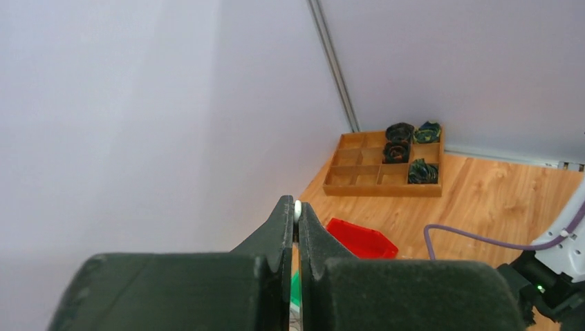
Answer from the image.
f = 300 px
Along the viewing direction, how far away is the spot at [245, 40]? about 772 mm
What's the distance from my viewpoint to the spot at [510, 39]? about 684 mm
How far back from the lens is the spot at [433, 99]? about 905 mm
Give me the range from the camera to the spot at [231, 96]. about 771 mm
